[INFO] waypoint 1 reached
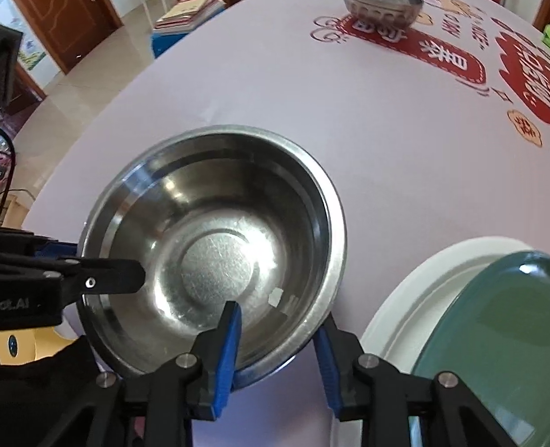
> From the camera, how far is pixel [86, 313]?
Close to 115 millimetres.
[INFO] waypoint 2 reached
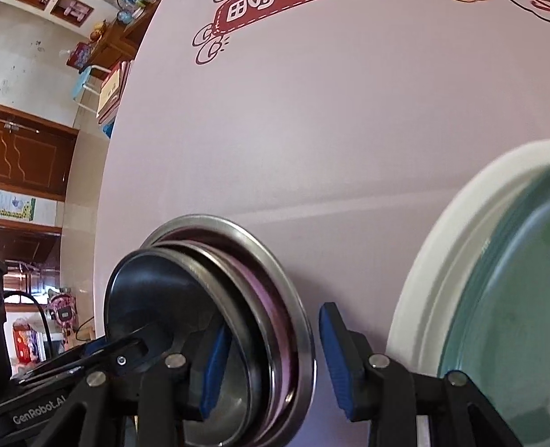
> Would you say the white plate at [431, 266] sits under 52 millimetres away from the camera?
no
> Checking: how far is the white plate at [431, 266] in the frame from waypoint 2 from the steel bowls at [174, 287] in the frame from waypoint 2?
Looks like 137 millimetres.
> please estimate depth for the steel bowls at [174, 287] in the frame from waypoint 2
Around 146 millimetres.
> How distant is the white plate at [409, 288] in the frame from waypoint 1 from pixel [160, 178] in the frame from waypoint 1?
They're about 166 millimetres apart.
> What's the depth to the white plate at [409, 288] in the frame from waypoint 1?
138 millimetres, roughly.
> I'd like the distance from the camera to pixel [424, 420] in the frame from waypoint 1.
Close to 58 millimetres.
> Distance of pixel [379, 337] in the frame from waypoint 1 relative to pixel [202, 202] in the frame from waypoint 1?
They're about 135 millimetres apart.
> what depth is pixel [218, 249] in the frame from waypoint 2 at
Maybe 132 millimetres.
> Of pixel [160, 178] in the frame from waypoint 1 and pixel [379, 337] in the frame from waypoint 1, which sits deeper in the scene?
Pixel [160, 178] in the frame from waypoint 1, I'd say.
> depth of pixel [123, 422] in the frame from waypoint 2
Pixel [123, 422] in the frame from waypoint 2 sits about 58 millimetres away.
